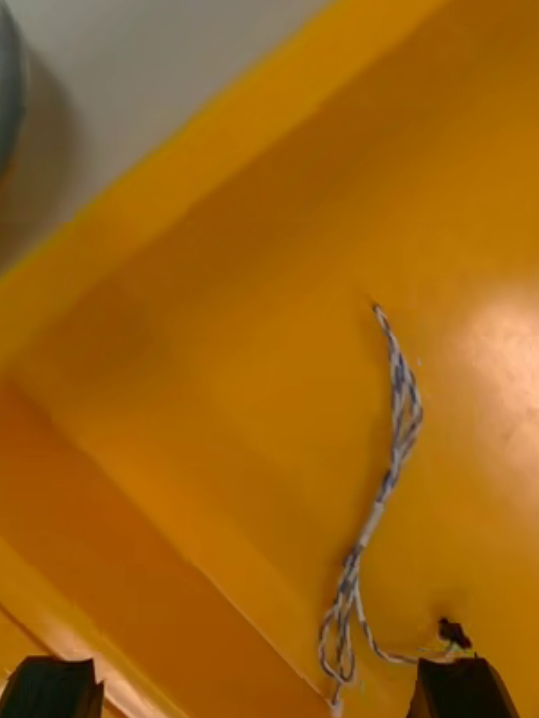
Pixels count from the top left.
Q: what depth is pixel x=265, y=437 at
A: It's about 25.9 cm away.
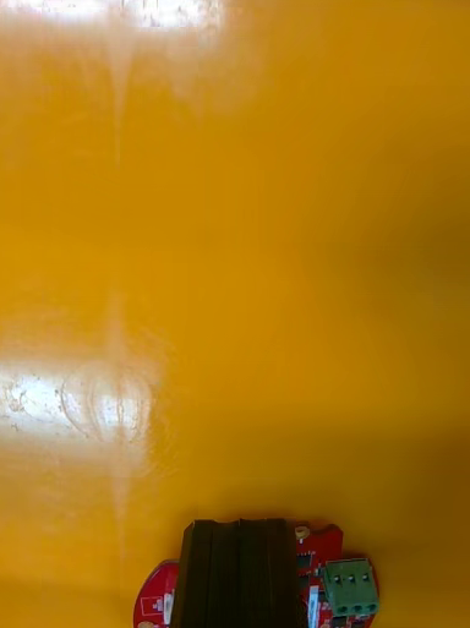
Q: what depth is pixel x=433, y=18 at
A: It's about 10.3 cm away.
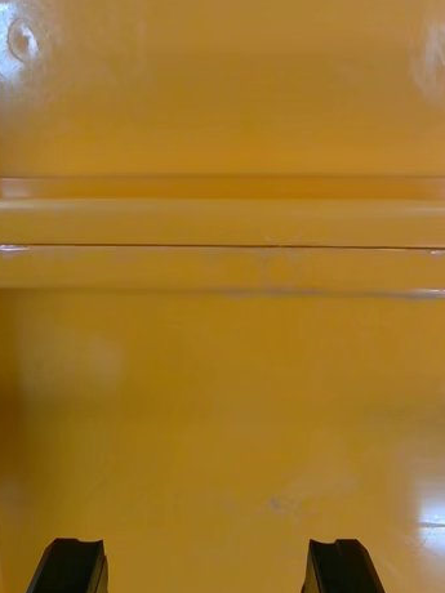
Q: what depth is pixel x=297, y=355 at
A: It's about 24.2 cm away.
